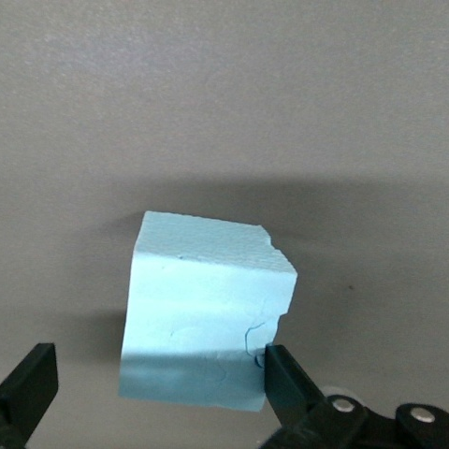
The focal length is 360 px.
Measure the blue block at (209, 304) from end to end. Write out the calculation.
Actual span ≈ 7.9 cm
Opposite edges: (195, 404), (221, 221)
Apparent span = √((221 − 195)² + (404 − 221)²) = 185 px
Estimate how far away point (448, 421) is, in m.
0.095
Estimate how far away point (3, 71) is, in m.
0.160
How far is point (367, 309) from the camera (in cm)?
18.2
